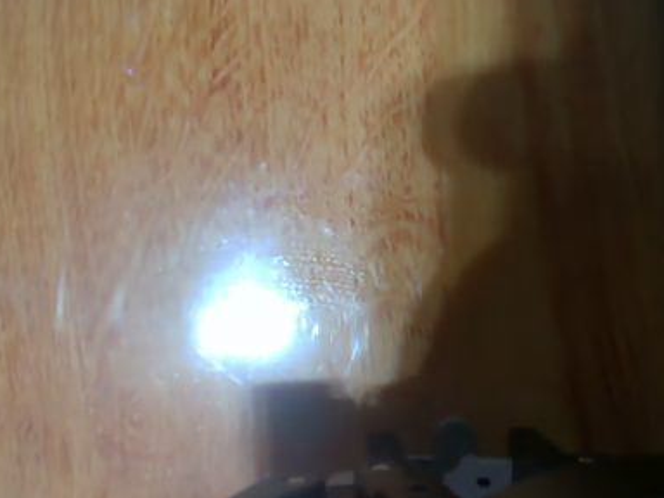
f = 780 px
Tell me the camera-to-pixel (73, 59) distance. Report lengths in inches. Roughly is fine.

8 inches

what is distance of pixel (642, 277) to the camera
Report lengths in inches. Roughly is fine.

8 inches

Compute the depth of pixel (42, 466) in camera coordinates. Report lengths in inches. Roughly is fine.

8 inches

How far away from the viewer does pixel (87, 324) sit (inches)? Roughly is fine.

8 inches

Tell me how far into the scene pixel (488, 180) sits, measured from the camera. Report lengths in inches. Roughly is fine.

8 inches

